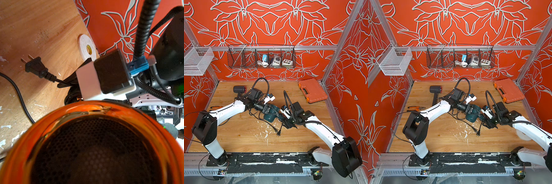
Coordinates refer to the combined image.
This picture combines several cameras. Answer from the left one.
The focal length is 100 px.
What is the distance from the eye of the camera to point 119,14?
47.8cm

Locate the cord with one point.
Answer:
[47, 76]

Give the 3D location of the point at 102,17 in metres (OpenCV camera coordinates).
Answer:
(0.052, -0.354, 0.508)

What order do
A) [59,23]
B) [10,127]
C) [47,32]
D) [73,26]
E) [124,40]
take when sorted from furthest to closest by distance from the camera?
[124,40]
[73,26]
[59,23]
[47,32]
[10,127]

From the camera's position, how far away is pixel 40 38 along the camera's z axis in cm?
27.4

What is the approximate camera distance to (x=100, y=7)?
1.579 ft

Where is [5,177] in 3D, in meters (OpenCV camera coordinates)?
(-0.041, 0.038, 0.052)

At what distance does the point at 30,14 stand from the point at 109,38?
414 millimetres

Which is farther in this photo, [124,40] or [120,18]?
[124,40]

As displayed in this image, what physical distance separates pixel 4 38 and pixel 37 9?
129mm

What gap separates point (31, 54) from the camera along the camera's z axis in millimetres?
248

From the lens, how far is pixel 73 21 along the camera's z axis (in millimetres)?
404

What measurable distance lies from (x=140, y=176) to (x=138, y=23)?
10.4 cm

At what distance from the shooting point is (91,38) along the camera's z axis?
596mm

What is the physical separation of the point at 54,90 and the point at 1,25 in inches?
6.42

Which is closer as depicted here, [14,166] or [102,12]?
[14,166]

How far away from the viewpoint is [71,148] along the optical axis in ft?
0.217

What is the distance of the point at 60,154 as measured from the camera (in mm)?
64
